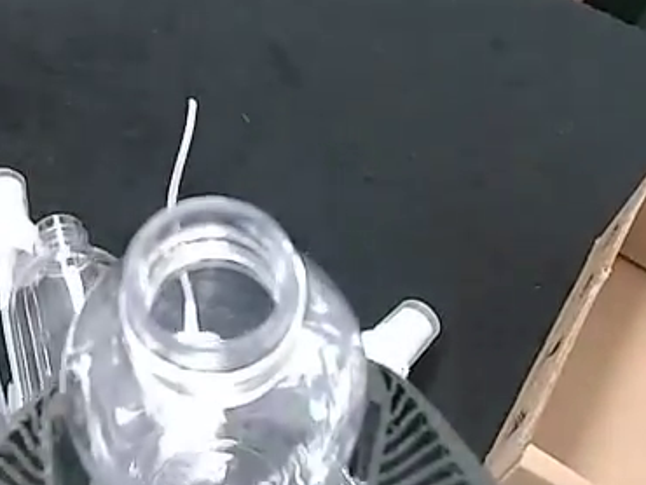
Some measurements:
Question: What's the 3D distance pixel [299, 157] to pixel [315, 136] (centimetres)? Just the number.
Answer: 1.3

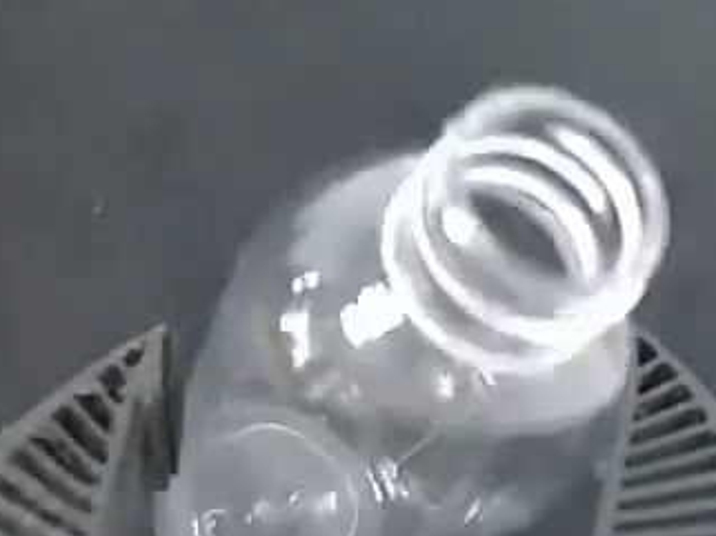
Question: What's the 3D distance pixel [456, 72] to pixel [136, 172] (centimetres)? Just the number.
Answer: 7.5

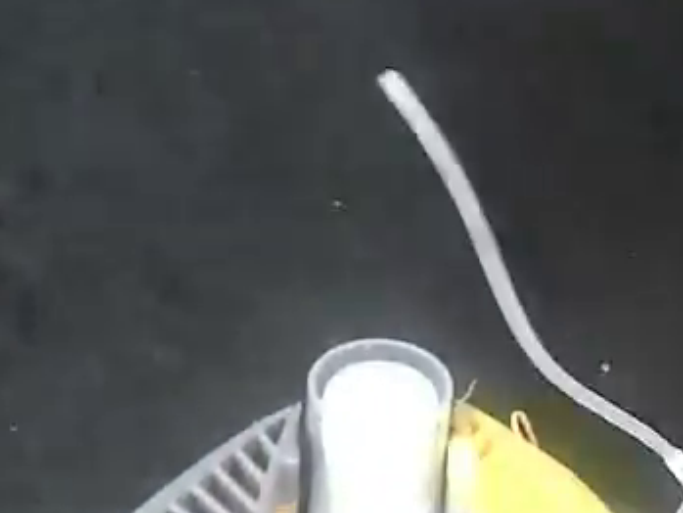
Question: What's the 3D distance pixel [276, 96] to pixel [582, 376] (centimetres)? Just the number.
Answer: 7.8

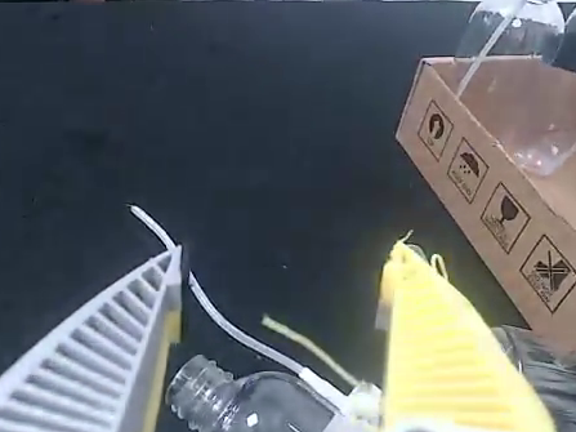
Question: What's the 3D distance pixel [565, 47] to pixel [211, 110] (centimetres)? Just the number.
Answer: 18.9

